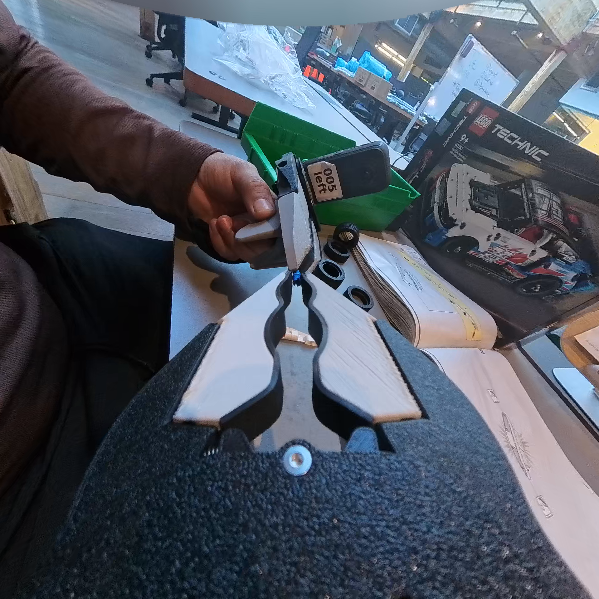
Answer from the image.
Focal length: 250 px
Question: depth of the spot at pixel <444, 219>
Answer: Depth: 53 centimeters.

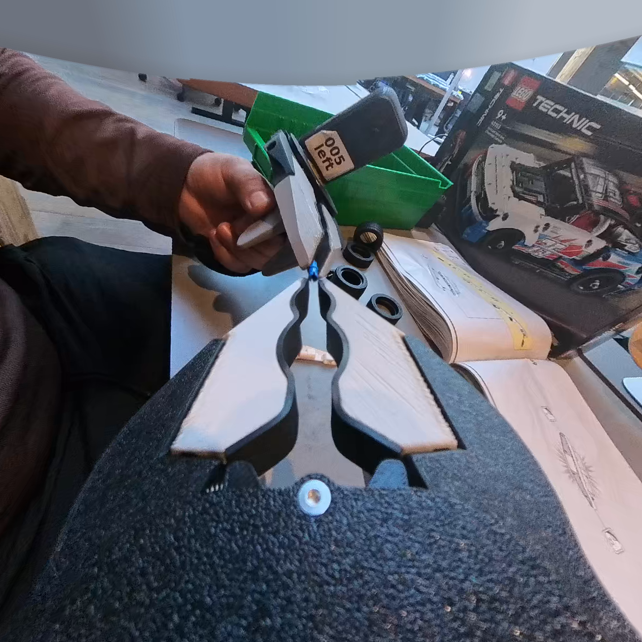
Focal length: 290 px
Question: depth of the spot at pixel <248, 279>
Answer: Depth: 31 centimeters.

